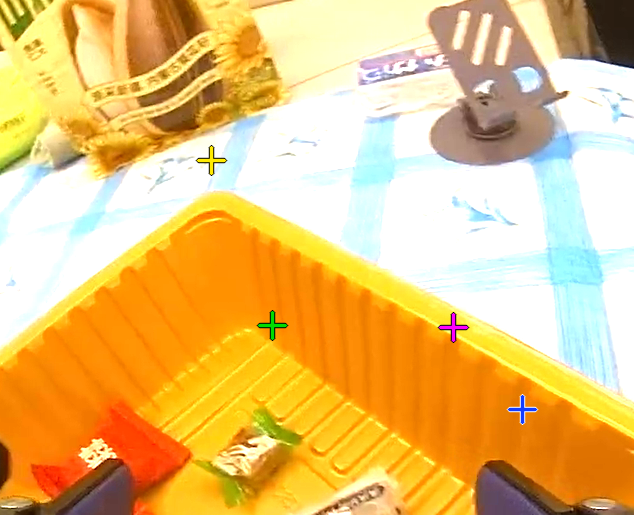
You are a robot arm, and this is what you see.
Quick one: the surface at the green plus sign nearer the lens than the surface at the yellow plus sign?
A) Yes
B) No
A
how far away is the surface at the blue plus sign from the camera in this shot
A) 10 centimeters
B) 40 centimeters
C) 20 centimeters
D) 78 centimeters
C
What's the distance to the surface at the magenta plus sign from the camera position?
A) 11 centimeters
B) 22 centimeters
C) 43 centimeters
B
